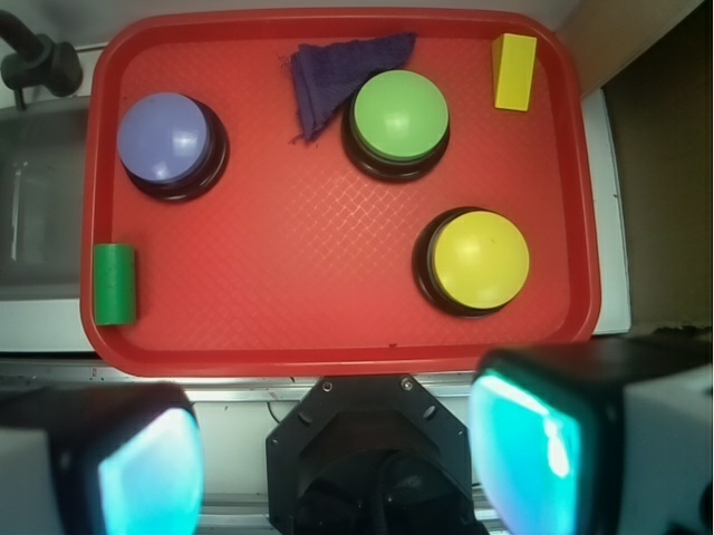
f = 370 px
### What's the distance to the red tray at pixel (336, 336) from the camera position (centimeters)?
29

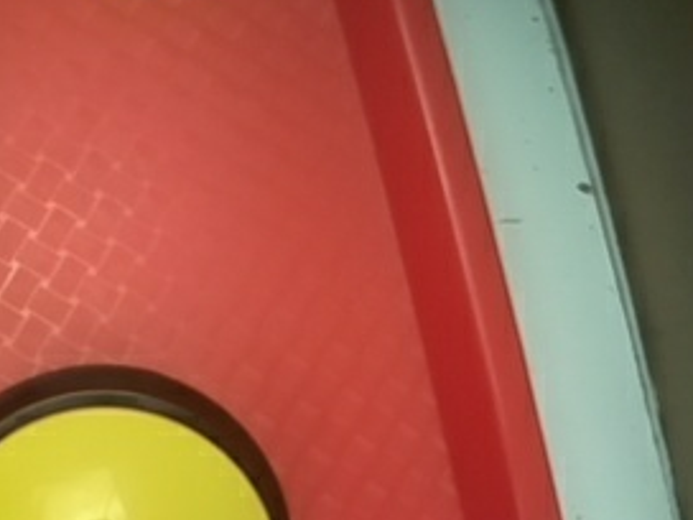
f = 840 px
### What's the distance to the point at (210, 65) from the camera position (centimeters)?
21

